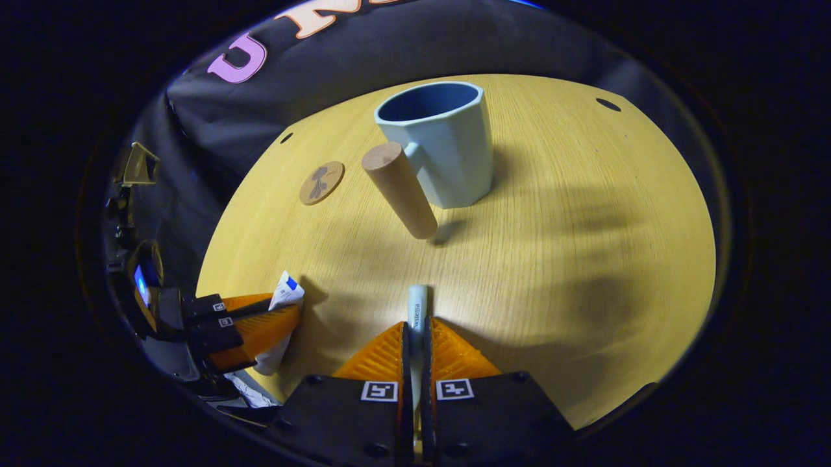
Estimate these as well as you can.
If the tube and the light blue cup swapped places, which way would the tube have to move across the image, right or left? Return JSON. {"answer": "right"}
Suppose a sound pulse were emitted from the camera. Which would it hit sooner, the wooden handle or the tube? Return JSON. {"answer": "the wooden handle"}
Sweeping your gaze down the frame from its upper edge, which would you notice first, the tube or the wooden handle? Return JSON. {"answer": "the wooden handle"}
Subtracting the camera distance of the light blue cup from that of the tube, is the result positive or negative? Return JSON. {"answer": "positive"}
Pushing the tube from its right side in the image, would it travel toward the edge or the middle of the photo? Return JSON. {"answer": "the edge"}
